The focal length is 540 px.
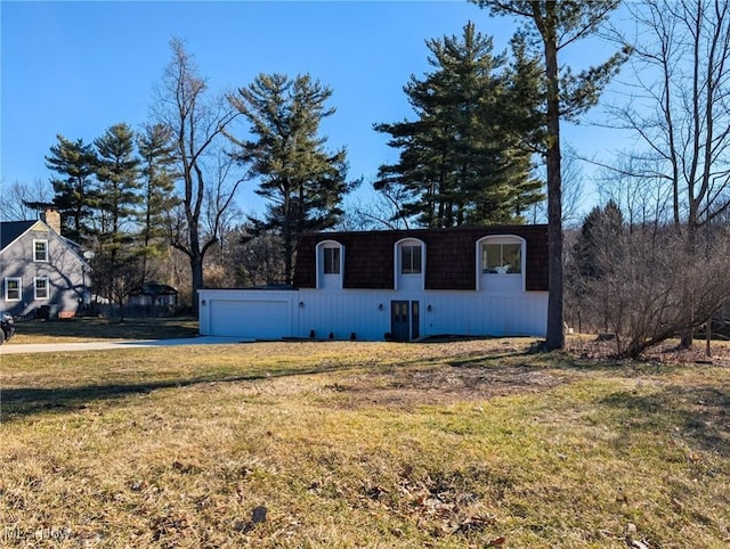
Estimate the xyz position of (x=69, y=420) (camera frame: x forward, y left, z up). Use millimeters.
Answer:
(5219, 2876, -1424)

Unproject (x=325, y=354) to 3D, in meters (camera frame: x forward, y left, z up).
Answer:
(12.27, 0.90, -1.84)

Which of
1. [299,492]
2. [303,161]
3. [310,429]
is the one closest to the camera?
[299,492]

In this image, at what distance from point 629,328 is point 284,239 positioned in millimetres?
24736

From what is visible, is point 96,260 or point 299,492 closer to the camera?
point 299,492

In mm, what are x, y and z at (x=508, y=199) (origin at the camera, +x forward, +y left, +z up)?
(25844, -6888, 3595)

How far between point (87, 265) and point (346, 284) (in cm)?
2019

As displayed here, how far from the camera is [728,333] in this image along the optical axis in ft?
48.4

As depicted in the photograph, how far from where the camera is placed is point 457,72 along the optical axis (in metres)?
25.7

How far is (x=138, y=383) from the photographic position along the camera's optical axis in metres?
7.58

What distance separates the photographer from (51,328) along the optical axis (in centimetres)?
2445

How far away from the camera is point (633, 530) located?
3.17m

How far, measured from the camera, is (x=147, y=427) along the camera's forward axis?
16.2ft

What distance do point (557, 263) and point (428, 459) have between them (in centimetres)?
898

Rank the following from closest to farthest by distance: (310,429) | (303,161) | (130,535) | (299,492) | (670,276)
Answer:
(130,535), (299,492), (310,429), (670,276), (303,161)

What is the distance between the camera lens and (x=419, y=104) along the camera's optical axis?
2780cm

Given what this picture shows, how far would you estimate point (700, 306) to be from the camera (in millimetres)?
10469

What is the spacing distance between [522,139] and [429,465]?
9356mm

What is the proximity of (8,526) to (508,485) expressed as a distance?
10.2 ft

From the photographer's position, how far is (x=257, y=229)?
31.9 metres

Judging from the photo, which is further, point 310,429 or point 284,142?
point 284,142

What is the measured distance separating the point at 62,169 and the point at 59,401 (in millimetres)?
34736

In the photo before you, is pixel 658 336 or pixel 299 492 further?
pixel 658 336
